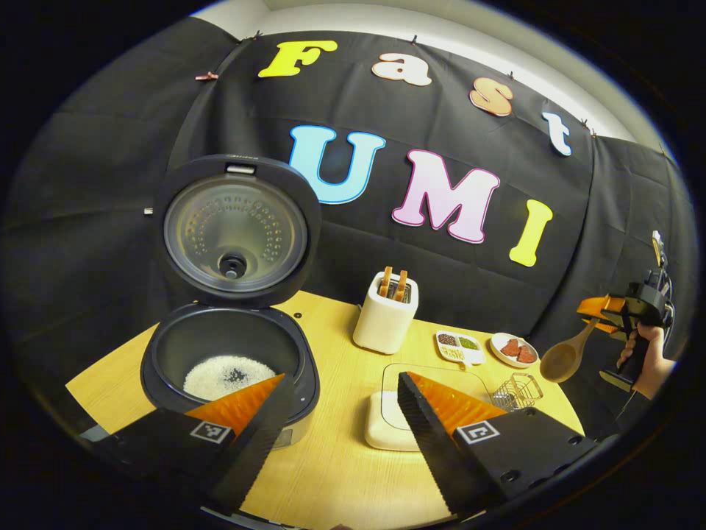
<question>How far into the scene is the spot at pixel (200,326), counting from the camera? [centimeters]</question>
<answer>Roughly 29.8 centimeters.</answer>
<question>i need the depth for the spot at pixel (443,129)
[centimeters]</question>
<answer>Roughly 66.3 centimeters.</answer>
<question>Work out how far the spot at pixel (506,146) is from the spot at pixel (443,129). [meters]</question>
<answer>Roughly 0.272 meters.</answer>
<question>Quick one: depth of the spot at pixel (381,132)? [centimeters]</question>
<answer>Roughly 68.3 centimeters.</answer>
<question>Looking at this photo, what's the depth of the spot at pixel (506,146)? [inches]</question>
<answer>Roughly 25.8 inches.</answer>
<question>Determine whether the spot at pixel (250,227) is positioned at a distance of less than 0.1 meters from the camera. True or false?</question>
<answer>False.</answer>
